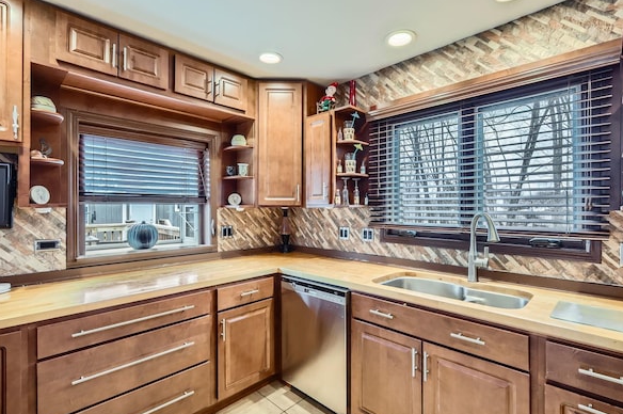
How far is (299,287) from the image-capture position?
2.23 m

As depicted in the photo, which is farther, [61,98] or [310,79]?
[310,79]

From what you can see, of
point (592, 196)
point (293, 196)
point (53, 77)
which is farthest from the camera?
point (293, 196)

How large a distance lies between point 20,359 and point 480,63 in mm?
2901

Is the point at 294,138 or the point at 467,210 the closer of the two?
the point at 467,210

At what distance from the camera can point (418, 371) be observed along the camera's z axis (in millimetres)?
1628

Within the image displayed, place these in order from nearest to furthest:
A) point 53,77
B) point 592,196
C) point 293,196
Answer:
point 592,196 → point 53,77 → point 293,196

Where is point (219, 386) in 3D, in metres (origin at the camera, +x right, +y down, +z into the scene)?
(-0.59, 1.16, 2.06)

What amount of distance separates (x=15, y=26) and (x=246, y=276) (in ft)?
6.07

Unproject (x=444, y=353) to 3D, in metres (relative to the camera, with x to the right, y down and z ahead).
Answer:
(0.65, 0.72, 1.54)

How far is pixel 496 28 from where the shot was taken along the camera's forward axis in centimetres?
195

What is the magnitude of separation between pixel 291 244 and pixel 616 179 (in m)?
2.48

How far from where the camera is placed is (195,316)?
1953 mm

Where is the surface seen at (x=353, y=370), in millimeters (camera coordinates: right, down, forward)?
(258, 999, 1930)

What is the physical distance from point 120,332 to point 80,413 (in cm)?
38

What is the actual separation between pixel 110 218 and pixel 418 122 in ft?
8.00

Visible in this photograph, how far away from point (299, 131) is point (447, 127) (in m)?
1.18

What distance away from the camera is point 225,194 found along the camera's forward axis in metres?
2.86

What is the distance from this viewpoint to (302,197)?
270 centimetres

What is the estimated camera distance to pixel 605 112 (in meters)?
1.59

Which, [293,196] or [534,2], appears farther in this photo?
[293,196]

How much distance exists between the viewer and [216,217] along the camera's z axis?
9.18 feet

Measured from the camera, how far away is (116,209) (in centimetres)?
245
